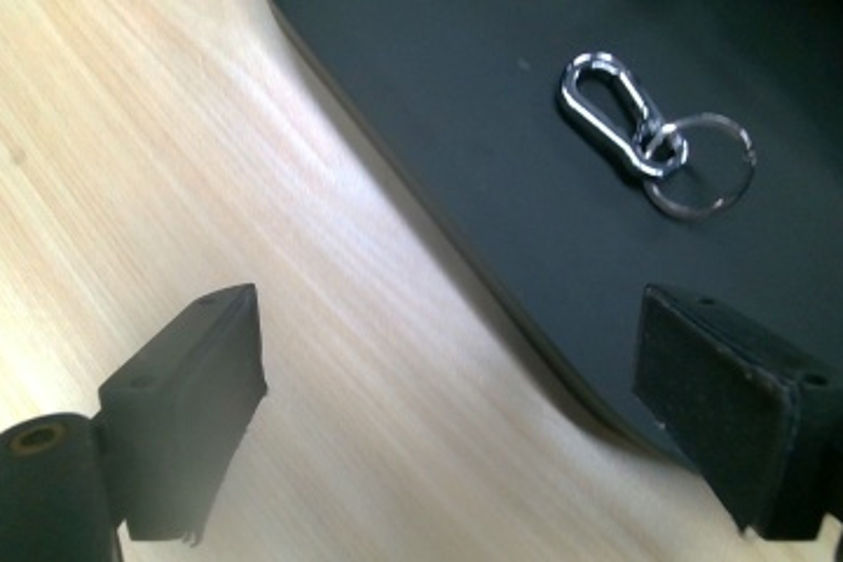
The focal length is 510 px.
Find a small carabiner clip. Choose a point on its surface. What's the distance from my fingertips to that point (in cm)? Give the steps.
Where the fingertips would meet: at (444, 310), depth ≈ 11.2 cm
Small carabiner clip: at (600, 64), depth ≈ 17.1 cm
Forward = object depth - fingertip depth = 17.1 - 11.2 = 5.9 cm
Right of the fingertips ≈ 5.7 cm
Down from the fingertips ≈ -8.0 cm
Total distance = √(forward² + right² + down²) = √(5.9² + 5.7² + (-8.0)²) = 11.5 cm
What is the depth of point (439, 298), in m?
0.16
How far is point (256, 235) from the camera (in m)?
0.17
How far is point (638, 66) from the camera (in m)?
0.17
